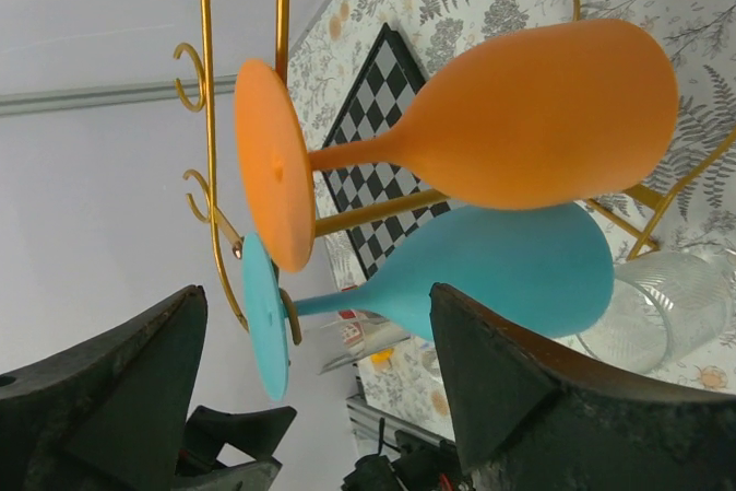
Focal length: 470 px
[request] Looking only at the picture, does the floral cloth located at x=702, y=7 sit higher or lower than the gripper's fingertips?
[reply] higher
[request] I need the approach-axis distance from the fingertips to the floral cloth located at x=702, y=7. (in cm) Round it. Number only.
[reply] 24
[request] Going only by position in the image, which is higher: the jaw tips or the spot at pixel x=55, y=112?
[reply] the spot at pixel x=55, y=112
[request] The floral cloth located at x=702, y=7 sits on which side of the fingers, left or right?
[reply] right
